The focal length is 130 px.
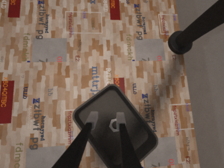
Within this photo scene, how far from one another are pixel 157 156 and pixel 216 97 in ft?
1.420

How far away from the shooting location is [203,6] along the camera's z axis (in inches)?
25.64

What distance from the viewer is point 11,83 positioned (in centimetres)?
40.9

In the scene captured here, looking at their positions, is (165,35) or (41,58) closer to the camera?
(41,58)

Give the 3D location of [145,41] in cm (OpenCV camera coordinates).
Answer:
(12.6, -16.1, 47.5)

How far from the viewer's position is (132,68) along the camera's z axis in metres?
0.451

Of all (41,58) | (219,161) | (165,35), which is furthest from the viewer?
(219,161)

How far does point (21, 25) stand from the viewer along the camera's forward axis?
0.446 meters

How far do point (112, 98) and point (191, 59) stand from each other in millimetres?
608

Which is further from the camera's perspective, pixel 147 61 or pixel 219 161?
pixel 219 161

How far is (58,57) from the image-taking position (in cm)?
43.6

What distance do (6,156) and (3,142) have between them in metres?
0.042

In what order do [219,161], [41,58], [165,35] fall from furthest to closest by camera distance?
[219,161] > [165,35] > [41,58]

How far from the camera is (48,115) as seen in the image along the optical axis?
40.0cm

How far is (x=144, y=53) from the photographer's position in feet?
1.527

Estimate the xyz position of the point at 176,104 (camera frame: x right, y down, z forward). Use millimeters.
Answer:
(230, 72, 441)

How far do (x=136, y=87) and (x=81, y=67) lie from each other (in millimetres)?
204

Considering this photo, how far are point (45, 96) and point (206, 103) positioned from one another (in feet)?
2.468

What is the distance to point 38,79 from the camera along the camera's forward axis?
418 millimetres

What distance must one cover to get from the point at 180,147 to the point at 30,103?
1.682ft

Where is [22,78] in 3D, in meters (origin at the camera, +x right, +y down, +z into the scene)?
(-0.292, -0.016, 0.414)

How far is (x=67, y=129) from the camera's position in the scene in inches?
15.64
